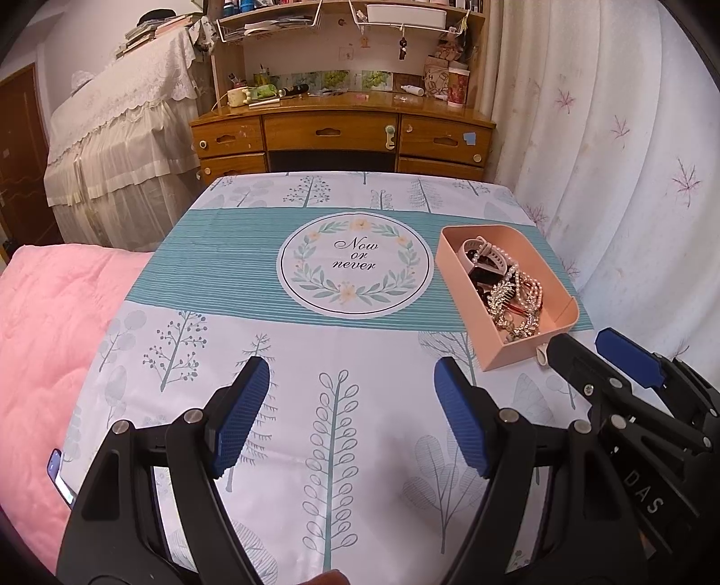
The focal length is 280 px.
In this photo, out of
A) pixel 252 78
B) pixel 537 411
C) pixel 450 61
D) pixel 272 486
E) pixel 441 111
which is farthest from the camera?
pixel 252 78

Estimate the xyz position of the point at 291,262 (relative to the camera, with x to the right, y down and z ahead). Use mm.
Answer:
(-80, -28, 354)

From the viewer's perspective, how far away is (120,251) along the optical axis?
0.60m

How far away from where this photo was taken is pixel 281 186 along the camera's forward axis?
50.4cm

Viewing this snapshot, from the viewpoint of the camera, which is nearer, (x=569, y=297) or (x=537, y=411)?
(x=537, y=411)

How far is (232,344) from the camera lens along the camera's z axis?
0.27m

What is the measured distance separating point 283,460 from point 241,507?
0.06 metres

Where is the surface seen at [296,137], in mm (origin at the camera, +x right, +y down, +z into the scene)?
(-207, -536, 898)

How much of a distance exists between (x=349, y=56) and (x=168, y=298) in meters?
1.39

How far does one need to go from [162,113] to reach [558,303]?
1.40 meters

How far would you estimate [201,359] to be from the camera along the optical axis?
0.25 metres

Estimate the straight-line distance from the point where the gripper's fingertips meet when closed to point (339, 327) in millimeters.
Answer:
155

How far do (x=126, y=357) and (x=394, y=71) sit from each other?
150.7cm

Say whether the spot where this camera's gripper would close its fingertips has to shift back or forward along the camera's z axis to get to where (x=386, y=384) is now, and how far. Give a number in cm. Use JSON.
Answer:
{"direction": "forward", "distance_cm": 10.9}

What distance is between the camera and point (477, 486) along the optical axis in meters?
0.17

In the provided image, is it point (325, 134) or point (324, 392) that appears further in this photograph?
point (325, 134)

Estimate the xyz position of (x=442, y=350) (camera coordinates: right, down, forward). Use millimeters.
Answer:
(90, 67, 263)

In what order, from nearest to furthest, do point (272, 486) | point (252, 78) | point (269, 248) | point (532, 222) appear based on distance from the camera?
point (272, 486)
point (269, 248)
point (532, 222)
point (252, 78)

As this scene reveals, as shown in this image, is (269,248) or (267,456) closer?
(267,456)

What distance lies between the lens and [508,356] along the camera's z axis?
22.9 cm

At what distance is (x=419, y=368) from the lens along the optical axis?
250 mm

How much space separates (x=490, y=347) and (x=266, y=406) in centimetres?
21.1

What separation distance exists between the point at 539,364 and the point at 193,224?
55.4cm

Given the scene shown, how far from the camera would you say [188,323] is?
0.28m

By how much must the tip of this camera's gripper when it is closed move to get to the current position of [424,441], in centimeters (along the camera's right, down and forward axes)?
(6.1, 9.9, 7.0)

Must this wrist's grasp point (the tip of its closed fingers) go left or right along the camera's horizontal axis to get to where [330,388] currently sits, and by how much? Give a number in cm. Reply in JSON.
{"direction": "left", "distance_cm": 2.1}

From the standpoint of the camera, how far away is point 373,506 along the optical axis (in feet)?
0.54
